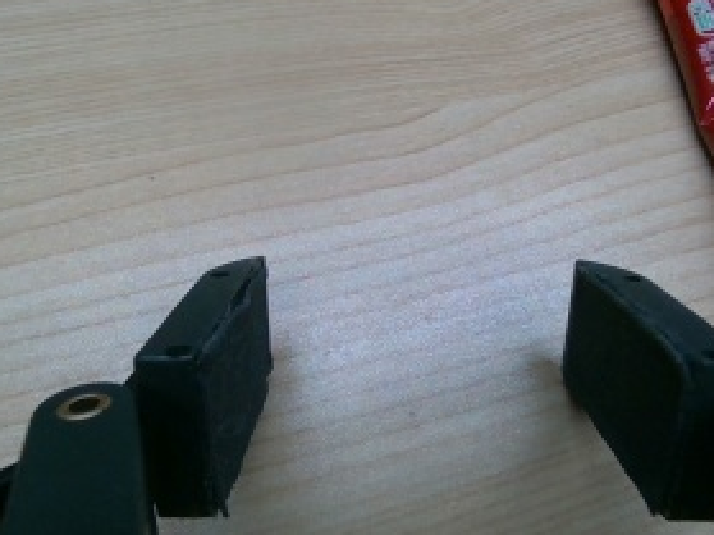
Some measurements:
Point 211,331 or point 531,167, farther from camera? point 531,167
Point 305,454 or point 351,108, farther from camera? point 351,108
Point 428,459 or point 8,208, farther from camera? point 8,208
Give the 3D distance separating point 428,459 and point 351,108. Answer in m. 0.089
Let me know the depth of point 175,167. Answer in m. 0.136
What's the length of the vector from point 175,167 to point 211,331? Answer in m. 0.076
